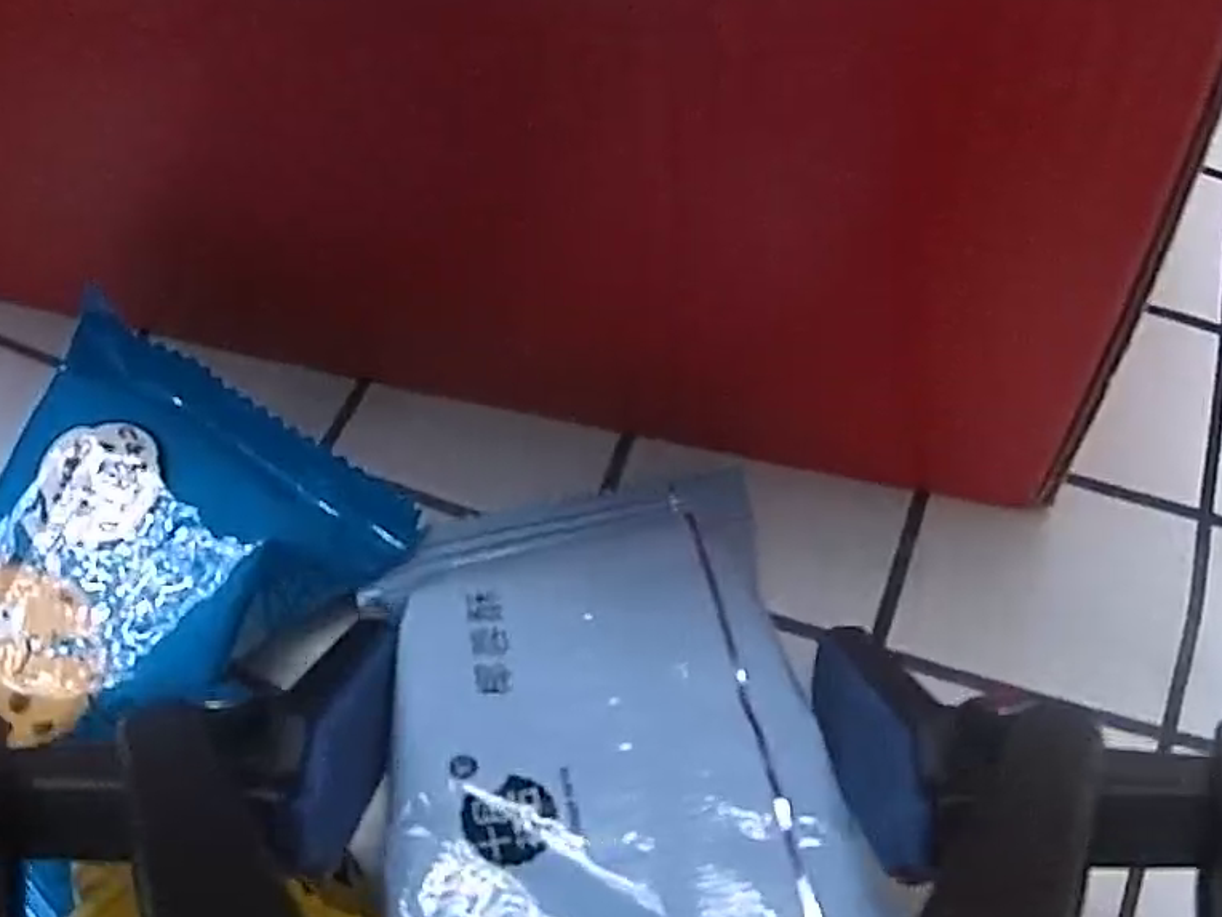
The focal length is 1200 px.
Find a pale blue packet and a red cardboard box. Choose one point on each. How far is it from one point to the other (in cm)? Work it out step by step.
Pale blue packet: pixel (618, 794), depth ~ 11.6 cm
Red cardboard box: pixel (795, 196), depth ~ 12.5 cm
Offset in the image plane ~ 6.5 cm
Depth offset = 12.5 - 11.6 = 0.9 cm
Distance = sqrt(offset in the image plane**2 + depth offset**2) = sqrt(6.5**2 + 0.9**2) = 6.6 cm
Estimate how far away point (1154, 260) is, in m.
0.124
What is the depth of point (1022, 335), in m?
0.138
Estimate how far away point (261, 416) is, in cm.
17.2
